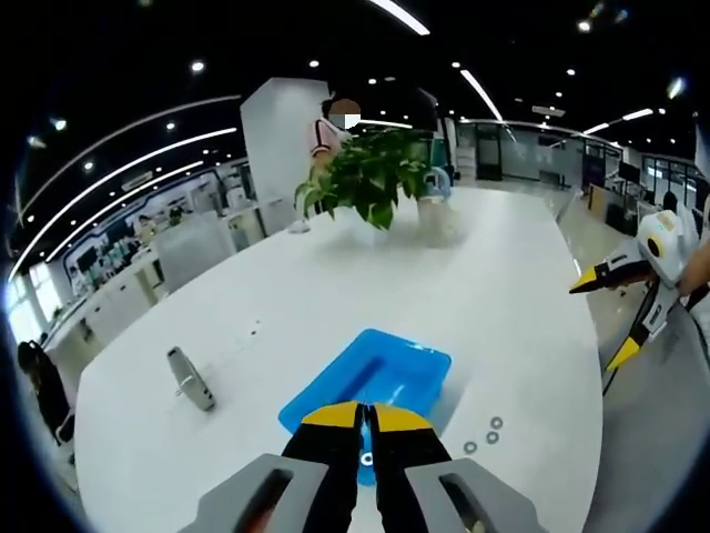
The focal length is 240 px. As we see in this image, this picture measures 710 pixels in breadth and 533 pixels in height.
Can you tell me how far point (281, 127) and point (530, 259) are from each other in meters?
3.324

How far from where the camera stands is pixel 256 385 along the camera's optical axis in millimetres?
307

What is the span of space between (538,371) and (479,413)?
0.370 feet

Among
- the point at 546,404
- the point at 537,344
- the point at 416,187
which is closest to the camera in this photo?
the point at 546,404

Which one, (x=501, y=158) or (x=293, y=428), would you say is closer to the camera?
(x=293, y=428)

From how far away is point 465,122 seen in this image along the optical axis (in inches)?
171.95

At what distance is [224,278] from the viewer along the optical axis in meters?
0.675

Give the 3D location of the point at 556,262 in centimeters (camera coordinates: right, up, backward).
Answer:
(49.8, 7.1, -46.9)

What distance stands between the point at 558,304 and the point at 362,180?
0.531 meters

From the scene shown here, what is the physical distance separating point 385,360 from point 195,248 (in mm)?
1366

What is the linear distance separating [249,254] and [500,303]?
0.858 m

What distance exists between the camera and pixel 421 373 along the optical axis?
281 mm

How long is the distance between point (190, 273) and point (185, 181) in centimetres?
423.5

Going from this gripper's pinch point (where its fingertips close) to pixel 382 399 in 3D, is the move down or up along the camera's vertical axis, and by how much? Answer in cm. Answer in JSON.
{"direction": "down", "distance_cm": 7.9}

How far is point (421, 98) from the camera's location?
140.2 centimetres

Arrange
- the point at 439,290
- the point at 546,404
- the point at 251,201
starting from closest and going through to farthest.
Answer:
1. the point at 546,404
2. the point at 439,290
3. the point at 251,201

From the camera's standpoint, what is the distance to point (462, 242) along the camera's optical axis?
0.633m

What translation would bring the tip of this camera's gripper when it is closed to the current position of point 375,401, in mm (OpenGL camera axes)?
(6, -80, -152)

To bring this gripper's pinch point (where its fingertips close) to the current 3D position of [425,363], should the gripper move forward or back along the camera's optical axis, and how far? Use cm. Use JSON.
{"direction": "forward", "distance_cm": 15.3}

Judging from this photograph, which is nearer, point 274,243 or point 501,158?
point 274,243

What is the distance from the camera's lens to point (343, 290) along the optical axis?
0.502m

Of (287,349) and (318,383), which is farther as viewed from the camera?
(287,349)

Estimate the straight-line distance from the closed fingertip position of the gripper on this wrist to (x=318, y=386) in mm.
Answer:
155

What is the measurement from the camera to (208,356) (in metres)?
0.368

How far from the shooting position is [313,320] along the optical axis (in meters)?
0.430

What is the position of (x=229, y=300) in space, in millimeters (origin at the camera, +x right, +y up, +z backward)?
(-369, -29, -545)

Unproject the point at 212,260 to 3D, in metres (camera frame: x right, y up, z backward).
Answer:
(-0.930, 0.173, -1.172)
